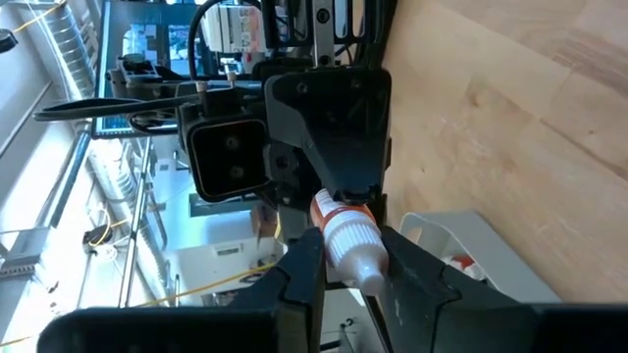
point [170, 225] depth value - 4.78 m
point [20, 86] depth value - 3.36 m
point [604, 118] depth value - 0.24 m
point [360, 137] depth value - 0.14 m
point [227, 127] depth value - 0.18 m
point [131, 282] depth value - 4.14 m
